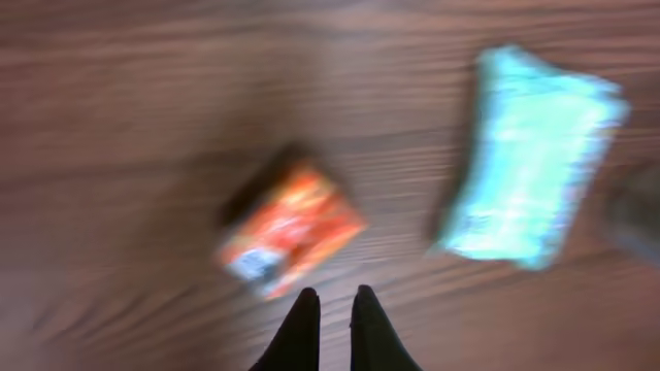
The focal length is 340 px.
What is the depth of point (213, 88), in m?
0.192
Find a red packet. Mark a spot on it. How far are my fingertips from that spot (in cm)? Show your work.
Where the fingertips would meet: pixel (327, 305), depth ≈ 9.5 cm
Red packet: pixel (303, 223), depth ≈ 18.5 cm
Forward = object depth - fingertip depth = 18.5 - 9.5 = 9.0 cm
Right of the fingertips ≈ -1.4 cm
Down from the fingertips ≈ -1.4 cm
Total distance = sqrt(forward^2 + right^2 + down^2) = sqrt(9.0^2 + (-1.4)^2 + (-1.4)^2) = 9.2 cm
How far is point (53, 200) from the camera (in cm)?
20.4
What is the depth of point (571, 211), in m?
0.236
